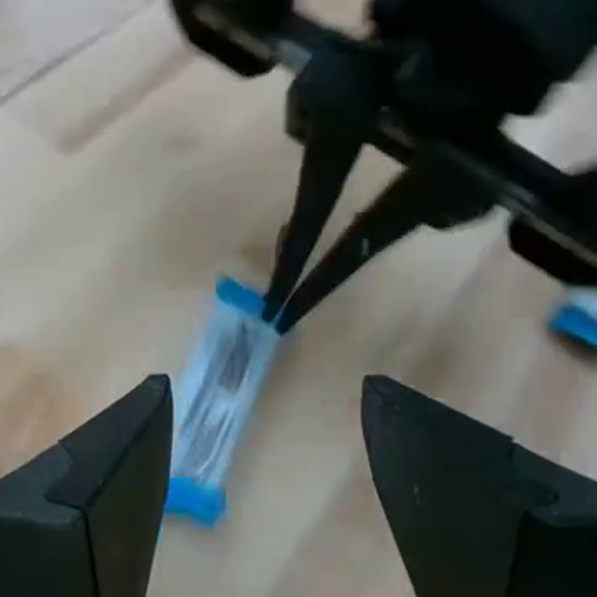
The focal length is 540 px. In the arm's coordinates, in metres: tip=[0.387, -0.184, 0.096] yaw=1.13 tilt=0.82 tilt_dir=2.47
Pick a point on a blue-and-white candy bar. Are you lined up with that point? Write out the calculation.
Blue-and-white candy bar: at (219, 385)
Going straight down, the gripper lands at: (187, 467)
Error right in the image ≈ 0.011 m
Error up in the image ≈ 0.029 m
Image right, in the arm's axes = (cos(yaw), sin(yaw)) = (cos(1.13), sin(1.13)) = (0.427, 0.904)
Image up, in the arm's axes = (-sin(yaw), cos(yaw)) = (-0.904, 0.427)
Move = error right × image right + error up × image up = 0.011 × (0.427, 0.904) + 0.029 × (-0.904, 0.427) = (-0.022, 0.022) m
New position = tip + move = (0.387, -0.184) + (-0.022, 0.022) = (0.365, -0.162) m
Distance to move = √((-0.022)² + 0.022²) = 0.031 m
Lined up (within 0.02 m)? 0.031 ≥ 0.02, so no
